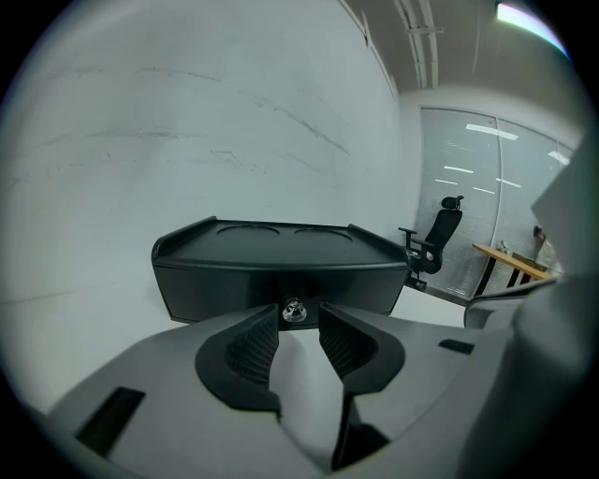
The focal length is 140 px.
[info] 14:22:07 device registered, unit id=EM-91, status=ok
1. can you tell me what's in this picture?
a gripper's open jaws are in front of a dark box-like object with a shiny knob, next to a pale wall, with an office chair, a wooden-topped table and glass panels in the background.
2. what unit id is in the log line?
the unit id is EM-91.
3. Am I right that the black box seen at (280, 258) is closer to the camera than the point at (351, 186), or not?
yes
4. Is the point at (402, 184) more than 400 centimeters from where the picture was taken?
no
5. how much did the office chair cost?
can't tell from the photo
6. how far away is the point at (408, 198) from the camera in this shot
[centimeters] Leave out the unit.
157.5
